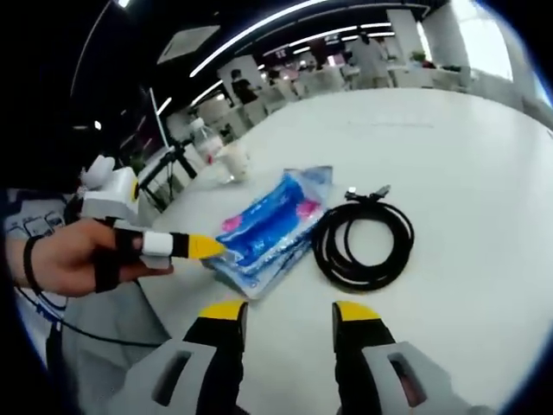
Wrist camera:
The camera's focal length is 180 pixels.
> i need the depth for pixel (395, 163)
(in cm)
Around 25.5 cm.
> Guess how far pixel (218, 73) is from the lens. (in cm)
Around 345.6 cm.
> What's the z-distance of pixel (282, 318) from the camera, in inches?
Around 6.4 in.
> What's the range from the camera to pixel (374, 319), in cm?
Around 7.4 cm.
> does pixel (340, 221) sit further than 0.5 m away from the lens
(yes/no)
No.
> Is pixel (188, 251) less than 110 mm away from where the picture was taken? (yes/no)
No.
